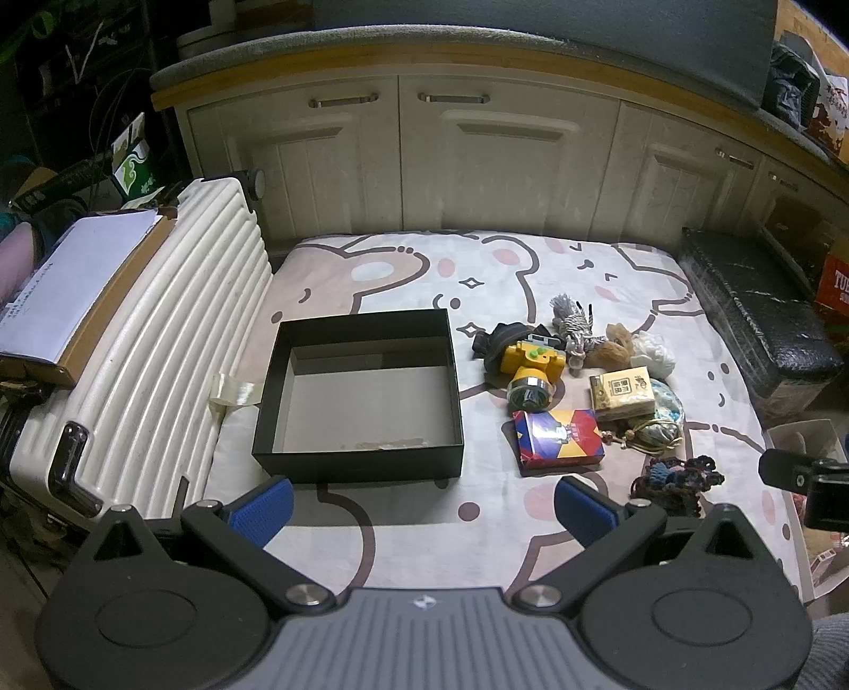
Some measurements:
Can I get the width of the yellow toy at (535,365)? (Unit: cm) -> The yellow toy at (535,365): about 6.8 centimetres.
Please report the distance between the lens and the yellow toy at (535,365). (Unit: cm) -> Roughly 42.0 centimetres.
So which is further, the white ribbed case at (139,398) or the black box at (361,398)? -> That's the black box.
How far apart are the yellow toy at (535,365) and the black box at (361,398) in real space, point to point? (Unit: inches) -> About 7.7 inches.
